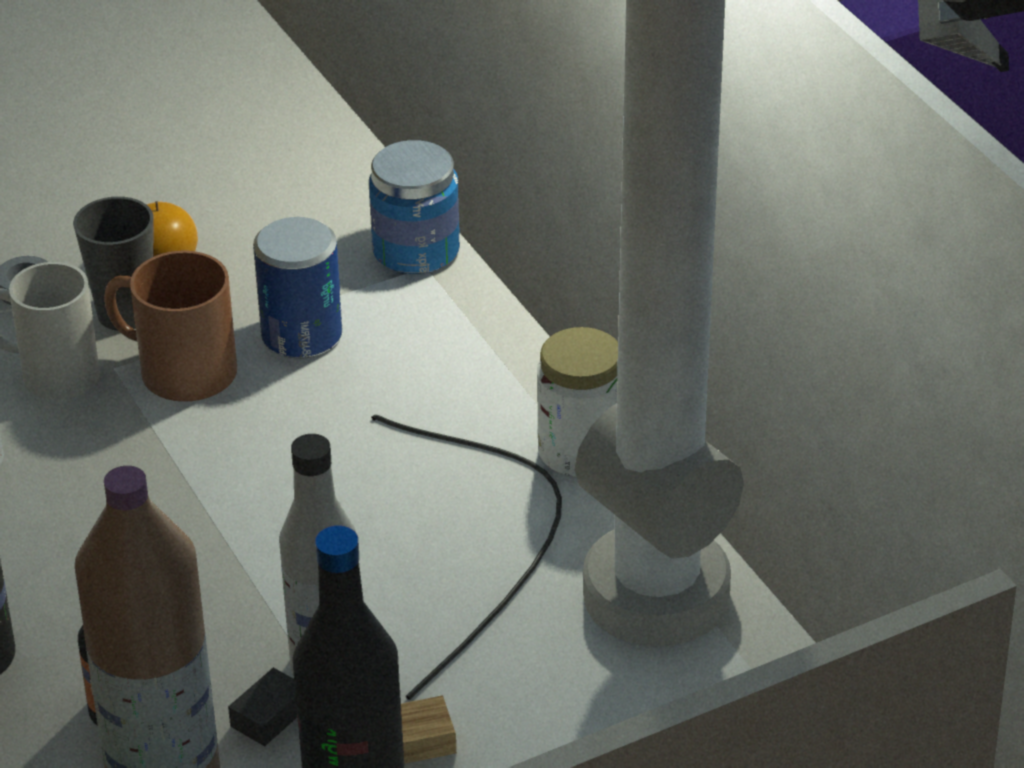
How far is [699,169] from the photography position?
2.173m

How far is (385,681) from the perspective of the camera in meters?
2.155

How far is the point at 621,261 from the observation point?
225.0 centimetres

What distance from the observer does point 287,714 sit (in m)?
2.371

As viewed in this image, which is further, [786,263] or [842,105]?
[786,263]

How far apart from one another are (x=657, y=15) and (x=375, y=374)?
70.4 cm

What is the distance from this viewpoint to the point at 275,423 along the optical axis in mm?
2658

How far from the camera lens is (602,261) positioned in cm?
319.1

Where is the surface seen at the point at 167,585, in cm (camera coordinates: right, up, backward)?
(-24.6, -14.4, -215.9)

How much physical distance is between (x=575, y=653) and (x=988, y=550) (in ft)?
1.378

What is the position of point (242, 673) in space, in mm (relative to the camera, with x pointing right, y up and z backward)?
(-216, -232, -2424)

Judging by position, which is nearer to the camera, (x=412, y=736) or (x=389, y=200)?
(x=412, y=736)

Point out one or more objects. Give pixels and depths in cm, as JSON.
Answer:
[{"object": "jar", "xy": [573, 391], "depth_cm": 253.4}, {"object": "mug", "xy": [180, 324], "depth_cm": 262.7}]

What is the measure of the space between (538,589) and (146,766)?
392mm

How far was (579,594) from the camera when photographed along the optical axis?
8.159 ft

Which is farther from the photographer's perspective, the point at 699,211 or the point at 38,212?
the point at 38,212

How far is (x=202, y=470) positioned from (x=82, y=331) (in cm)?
16.9

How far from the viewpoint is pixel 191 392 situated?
2.677 m
